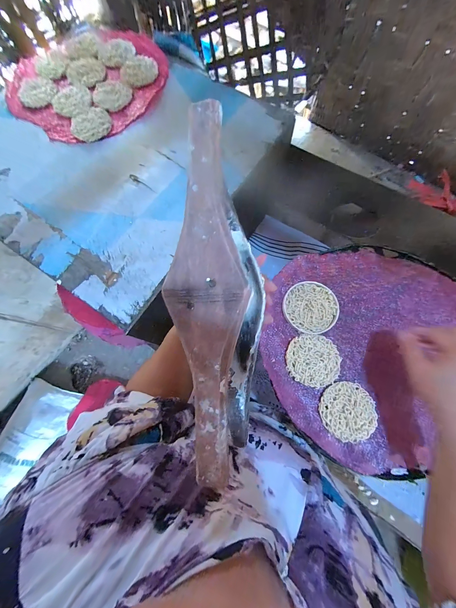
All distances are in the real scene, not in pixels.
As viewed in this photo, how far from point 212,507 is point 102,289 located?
32.5 centimetres

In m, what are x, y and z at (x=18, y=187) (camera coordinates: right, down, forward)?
(-0.396, -0.219, 0.447)

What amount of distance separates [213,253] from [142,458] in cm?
19.6

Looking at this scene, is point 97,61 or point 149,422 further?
point 97,61

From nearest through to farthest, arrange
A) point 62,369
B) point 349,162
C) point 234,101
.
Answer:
point 234,101, point 349,162, point 62,369

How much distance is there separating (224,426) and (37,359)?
145.5cm

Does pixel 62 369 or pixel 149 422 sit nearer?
pixel 149 422

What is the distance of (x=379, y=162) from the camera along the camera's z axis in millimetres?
615

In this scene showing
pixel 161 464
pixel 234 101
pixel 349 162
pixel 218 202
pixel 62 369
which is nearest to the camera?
pixel 218 202

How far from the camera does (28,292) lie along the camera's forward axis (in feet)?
3.16

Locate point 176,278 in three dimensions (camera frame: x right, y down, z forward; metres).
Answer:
(-0.037, -0.018, 0.167)

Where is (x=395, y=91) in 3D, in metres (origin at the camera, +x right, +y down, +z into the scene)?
(0.356, -0.452, 0.503)

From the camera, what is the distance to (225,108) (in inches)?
19.10

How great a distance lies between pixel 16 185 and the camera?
44.7cm

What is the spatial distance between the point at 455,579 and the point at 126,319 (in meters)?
0.46

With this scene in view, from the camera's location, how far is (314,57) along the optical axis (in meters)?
0.52

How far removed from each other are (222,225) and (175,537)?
0.738 ft

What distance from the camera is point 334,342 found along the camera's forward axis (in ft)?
1.25

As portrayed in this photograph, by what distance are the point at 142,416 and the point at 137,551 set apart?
10.1 cm

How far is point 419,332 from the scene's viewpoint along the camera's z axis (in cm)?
29.7

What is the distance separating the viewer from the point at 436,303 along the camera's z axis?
383mm

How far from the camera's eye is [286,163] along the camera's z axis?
0.60m

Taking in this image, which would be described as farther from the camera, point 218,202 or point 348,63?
point 348,63
